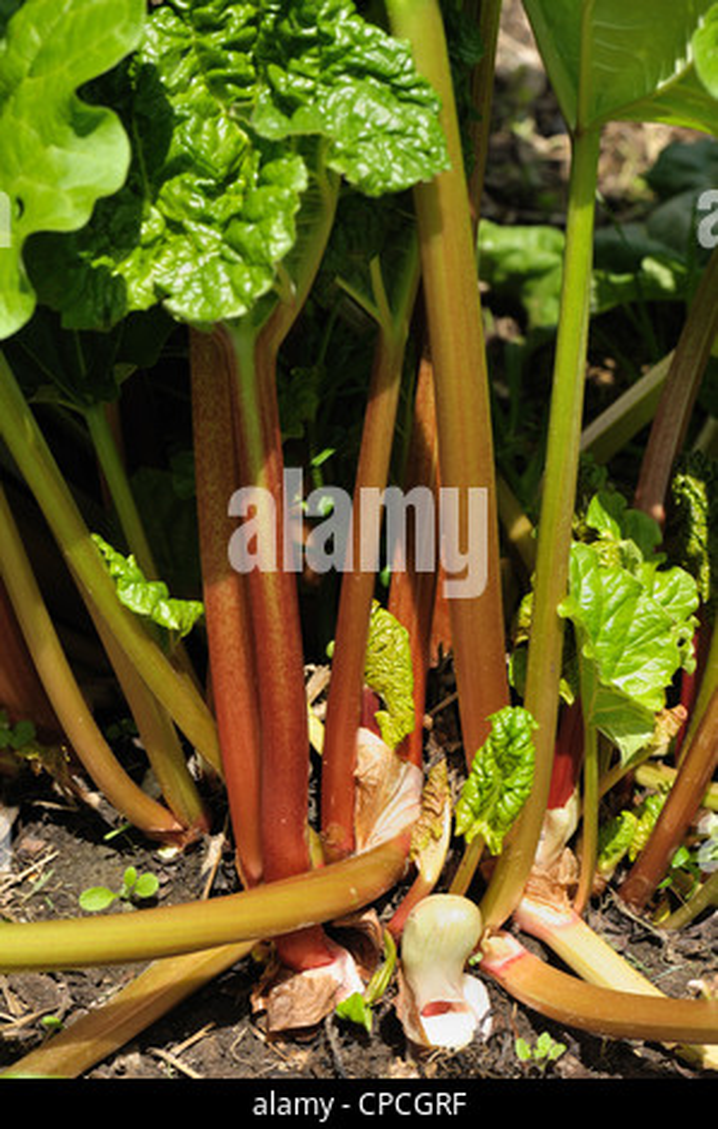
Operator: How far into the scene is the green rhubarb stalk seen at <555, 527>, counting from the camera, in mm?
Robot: About 888 mm
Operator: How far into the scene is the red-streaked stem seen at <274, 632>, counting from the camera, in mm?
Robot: About 893 mm
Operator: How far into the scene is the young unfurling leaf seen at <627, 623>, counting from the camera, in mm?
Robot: About 902 mm
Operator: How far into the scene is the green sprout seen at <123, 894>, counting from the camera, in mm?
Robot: About 982 mm
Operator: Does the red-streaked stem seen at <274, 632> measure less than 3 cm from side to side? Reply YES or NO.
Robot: YES
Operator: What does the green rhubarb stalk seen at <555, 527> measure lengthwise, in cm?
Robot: About 36.0 cm
